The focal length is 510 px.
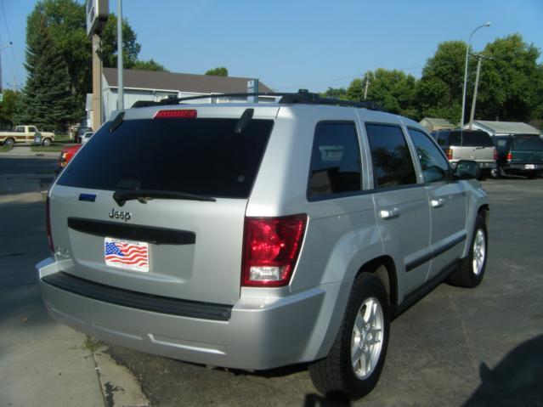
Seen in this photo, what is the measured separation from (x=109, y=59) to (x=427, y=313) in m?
80.3

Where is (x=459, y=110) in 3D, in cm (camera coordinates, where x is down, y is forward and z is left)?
(-1178, 6456, -2367)

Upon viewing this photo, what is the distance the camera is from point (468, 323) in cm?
461

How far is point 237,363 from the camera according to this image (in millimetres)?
2602

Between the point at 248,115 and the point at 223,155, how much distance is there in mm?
269

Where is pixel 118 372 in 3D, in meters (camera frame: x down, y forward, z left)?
(1.18, 3.57, 1.07)

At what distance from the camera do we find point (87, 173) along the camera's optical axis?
329 cm

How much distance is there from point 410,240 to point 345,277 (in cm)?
112

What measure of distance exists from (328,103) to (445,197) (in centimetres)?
178

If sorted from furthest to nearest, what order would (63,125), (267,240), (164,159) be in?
1. (63,125)
2. (164,159)
3. (267,240)

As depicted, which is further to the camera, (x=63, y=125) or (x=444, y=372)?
(x=63, y=125)

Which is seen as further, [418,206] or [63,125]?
[63,125]

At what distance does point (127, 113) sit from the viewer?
3.48 m

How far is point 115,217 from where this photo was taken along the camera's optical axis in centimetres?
289

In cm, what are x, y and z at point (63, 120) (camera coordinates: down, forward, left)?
(-916, 5634, 2290)

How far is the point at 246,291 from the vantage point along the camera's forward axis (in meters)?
2.55

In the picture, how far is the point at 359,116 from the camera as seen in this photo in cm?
351

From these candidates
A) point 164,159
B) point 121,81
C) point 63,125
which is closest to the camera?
point 164,159

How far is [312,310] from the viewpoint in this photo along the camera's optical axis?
8.71ft

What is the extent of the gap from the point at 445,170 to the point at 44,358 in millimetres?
3810

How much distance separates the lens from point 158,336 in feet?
8.93

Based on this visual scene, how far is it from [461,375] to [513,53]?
228 feet

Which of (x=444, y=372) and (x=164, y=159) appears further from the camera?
(x=444, y=372)
